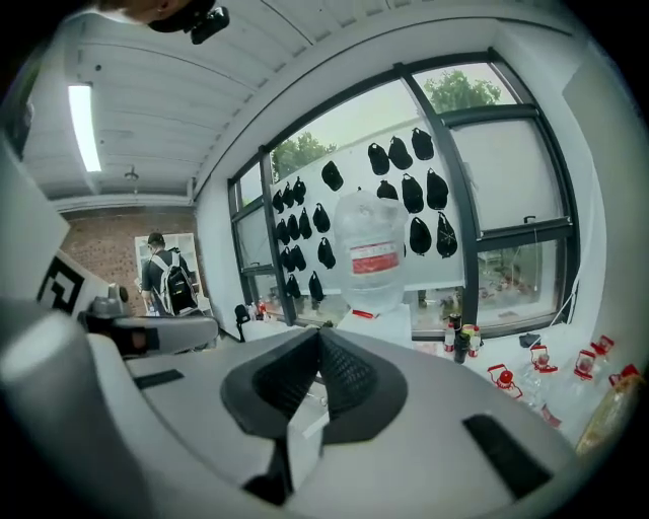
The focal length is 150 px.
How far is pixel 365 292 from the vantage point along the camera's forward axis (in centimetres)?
56.2

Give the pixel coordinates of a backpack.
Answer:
(165, 284)

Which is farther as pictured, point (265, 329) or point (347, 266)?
point (265, 329)

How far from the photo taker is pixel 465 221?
0.710 metres

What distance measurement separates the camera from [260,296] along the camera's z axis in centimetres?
209.6

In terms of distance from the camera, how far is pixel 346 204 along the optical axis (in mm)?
562

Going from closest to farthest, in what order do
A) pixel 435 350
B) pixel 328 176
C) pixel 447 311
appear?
pixel 435 350 → pixel 447 311 → pixel 328 176

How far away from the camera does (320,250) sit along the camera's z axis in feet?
4.531

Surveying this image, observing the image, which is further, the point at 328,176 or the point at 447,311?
the point at 328,176

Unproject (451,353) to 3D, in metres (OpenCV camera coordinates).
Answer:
(0.816, 0.625, 0.713)

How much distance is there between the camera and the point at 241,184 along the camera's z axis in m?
2.026

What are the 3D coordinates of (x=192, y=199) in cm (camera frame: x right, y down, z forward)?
(-241.8, -103.9, 220.0)

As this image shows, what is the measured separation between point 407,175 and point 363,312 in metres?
0.944

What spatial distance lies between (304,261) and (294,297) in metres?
0.449

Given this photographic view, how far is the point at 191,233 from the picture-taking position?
2.254m

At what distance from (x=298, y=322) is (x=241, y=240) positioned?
55.26 inches

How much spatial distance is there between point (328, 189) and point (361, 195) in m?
0.841

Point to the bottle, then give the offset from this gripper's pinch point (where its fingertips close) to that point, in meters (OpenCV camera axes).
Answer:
(372, 252), offset (0.179, -0.063, 0.423)

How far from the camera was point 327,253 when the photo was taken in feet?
4.445
